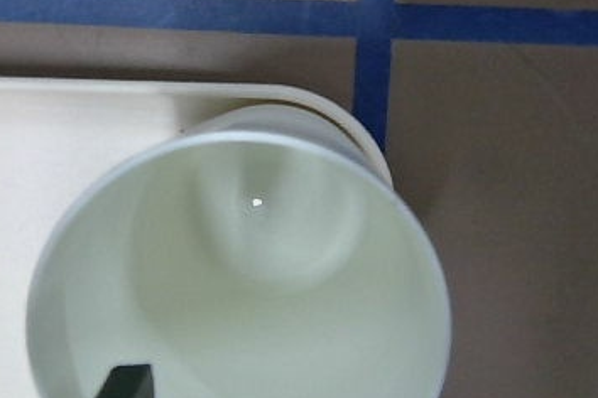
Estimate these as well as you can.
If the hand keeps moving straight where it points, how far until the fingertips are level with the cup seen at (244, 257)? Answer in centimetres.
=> 6.6
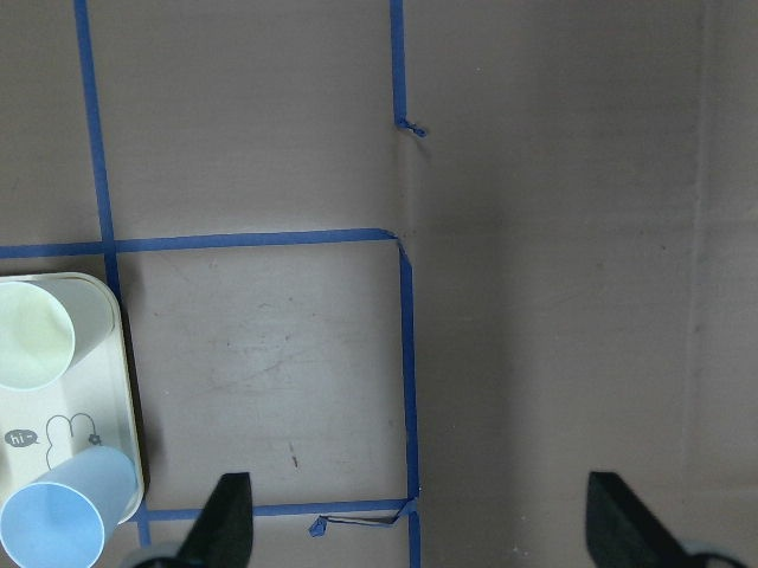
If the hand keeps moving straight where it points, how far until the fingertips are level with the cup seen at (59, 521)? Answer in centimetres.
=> 26.3
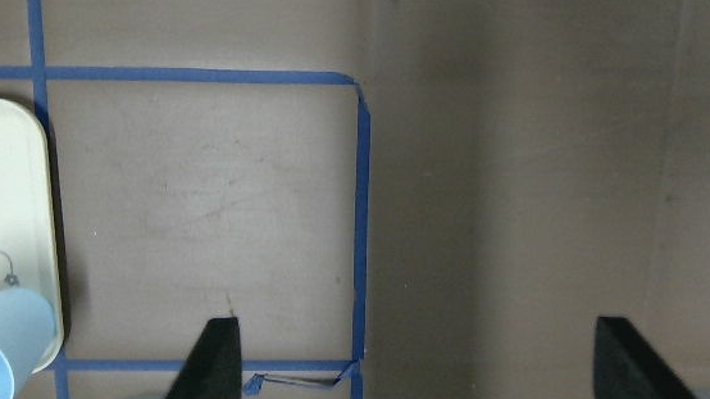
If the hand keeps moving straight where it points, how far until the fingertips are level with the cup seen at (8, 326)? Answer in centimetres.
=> 23.5
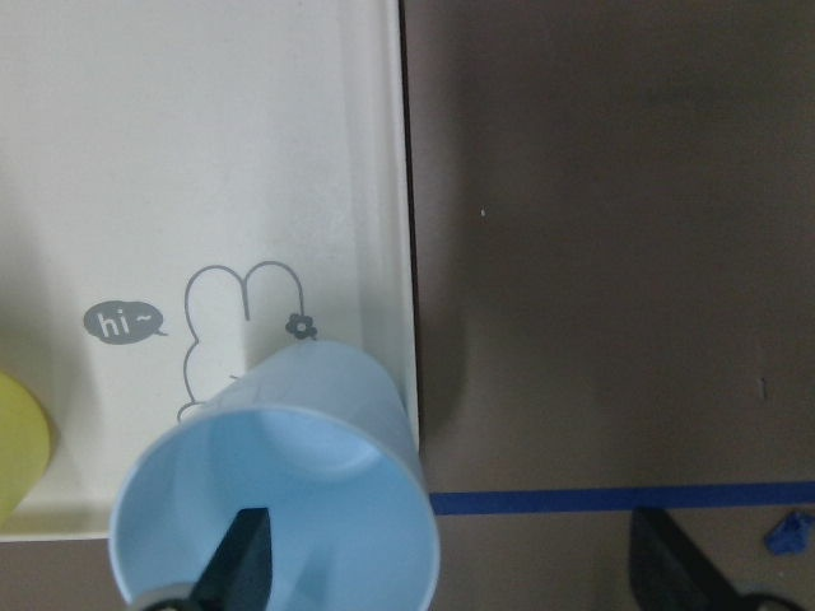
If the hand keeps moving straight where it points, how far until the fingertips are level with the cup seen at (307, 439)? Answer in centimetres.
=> 5.7
